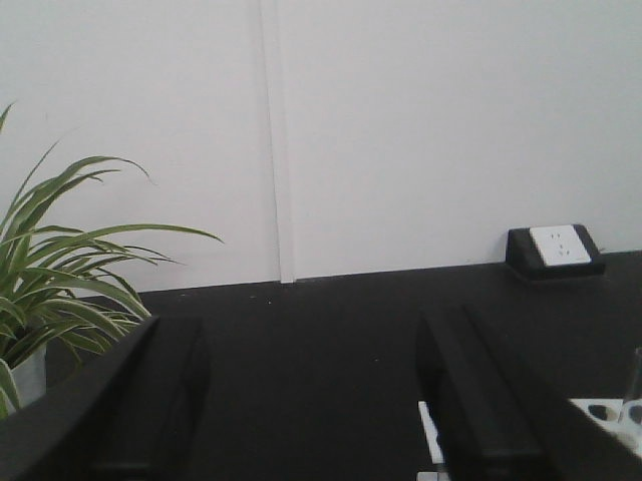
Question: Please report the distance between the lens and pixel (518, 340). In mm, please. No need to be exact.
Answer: 727

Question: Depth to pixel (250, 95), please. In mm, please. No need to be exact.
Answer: 826

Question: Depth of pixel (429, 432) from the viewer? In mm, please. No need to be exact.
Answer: 553

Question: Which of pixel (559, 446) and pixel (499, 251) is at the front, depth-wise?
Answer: pixel (559, 446)

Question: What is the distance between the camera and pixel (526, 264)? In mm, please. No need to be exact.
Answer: 907

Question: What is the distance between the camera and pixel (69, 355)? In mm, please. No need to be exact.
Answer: 725

